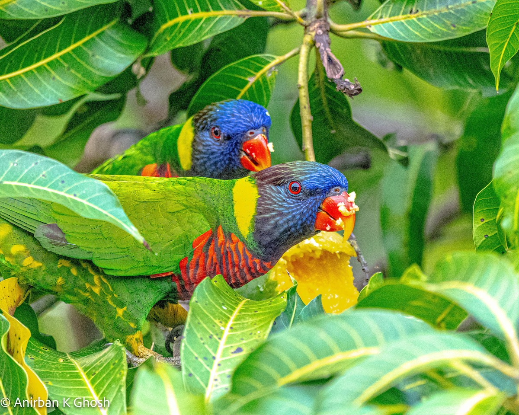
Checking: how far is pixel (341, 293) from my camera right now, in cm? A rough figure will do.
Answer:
I'd say 32 centimetres.
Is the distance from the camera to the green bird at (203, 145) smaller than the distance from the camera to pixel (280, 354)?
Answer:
No
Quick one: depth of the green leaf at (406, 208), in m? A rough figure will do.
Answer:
Estimated at 0.41 metres.
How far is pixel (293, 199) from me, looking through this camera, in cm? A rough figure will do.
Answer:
Around 32 centimetres.
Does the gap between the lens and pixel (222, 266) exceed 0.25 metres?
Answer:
Yes
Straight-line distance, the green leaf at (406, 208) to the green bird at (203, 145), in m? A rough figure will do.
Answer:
Close to 0.12 metres.
